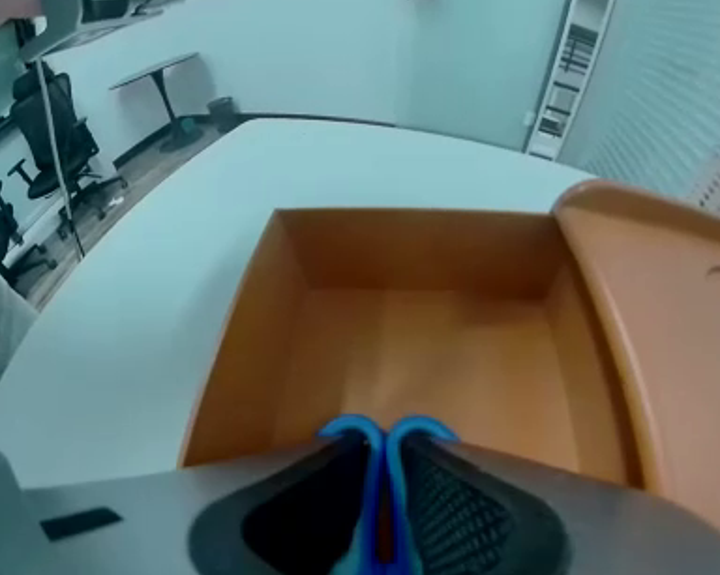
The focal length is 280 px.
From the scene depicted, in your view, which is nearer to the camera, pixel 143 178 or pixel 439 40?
pixel 439 40

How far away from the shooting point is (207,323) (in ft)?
0.608

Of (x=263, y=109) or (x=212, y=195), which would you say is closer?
(x=212, y=195)

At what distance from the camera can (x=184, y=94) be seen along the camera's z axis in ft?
6.973

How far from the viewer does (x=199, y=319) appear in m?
0.188

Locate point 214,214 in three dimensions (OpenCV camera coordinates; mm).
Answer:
(-145, -72, 264)

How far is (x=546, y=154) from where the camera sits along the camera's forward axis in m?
1.944

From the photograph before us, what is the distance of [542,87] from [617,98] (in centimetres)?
131.5

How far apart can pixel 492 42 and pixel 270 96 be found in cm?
167.3

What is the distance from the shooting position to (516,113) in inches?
61.92

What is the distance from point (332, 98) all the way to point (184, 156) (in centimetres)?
121.4

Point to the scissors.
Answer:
[383,508]

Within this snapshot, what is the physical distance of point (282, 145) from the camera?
358 millimetres

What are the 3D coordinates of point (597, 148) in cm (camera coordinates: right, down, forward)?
(64.9, -39.5, 58.2)

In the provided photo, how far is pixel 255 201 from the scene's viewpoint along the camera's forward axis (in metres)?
0.274

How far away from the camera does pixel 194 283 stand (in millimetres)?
209

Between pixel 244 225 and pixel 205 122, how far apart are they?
9.541 ft
